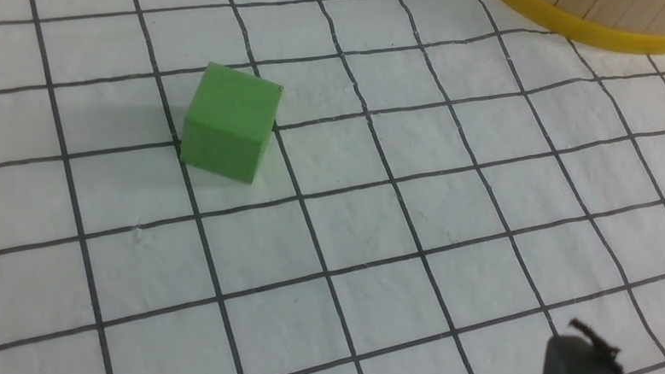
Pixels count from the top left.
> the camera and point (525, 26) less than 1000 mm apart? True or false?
True
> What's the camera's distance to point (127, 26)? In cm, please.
Around 40.1 cm
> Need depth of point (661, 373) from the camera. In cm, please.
Around 36.3 cm
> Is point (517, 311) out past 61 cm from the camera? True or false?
False
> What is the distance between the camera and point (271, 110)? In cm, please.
Around 34.9 cm
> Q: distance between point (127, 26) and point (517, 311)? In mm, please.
Around 243 mm
